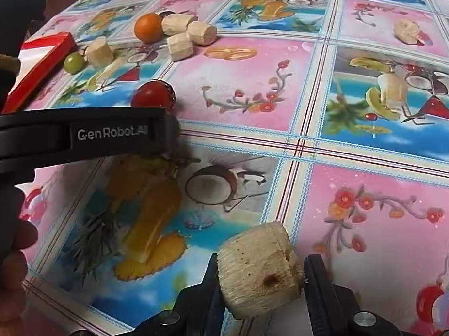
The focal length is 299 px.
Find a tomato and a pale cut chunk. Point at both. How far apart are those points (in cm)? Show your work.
Tomato: pixel (151, 94), depth ~ 19.9 cm
Pale cut chunk: pixel (258, 271), depth ~ 9.6 cm
Difference across the image ~ 12.3 cm
Depth difference = 19.9 - 9.6 = 10.3 cm
Distance = sqrt(difference across the image**2 + depth difference**2) = sqrt(12.3**2 + 10.3**2) = 16.0 cm
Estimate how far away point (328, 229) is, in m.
0.157
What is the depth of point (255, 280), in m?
0.094
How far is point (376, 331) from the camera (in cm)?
6.7
